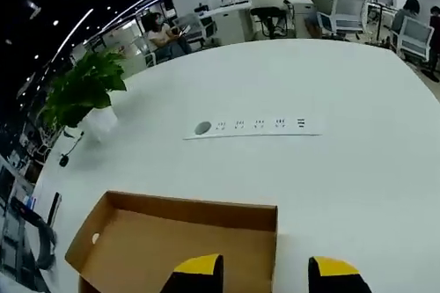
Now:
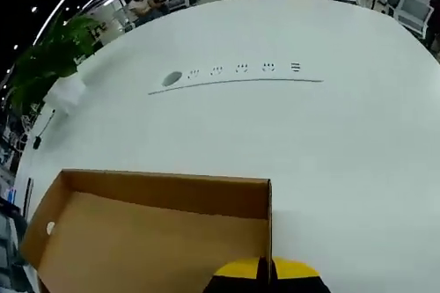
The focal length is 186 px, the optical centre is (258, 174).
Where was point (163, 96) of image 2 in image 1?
[195, 142]
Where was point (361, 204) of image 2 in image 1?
[345, 230]
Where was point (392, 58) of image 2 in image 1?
[385, 101]
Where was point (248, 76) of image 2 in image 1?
[264, 131]
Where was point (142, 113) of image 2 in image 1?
[178, 154]
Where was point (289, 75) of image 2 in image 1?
[297, 129]
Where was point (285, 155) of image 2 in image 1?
[291, 196]
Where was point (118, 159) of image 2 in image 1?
[159, 191]
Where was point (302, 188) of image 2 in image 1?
[302, 220]
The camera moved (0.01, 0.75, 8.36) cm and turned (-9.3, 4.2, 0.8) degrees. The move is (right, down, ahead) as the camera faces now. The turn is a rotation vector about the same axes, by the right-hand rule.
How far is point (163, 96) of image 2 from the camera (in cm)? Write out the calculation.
Match in image 1: (195, 142)
Lens distortion: too large to triangulate
Depth by eye ≈ 26.0 cm
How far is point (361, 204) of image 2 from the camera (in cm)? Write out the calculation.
Match in image 1: (345, 230)
Lens distortion: too large to triangulate
Depth by eye ≈ 17.0 cm
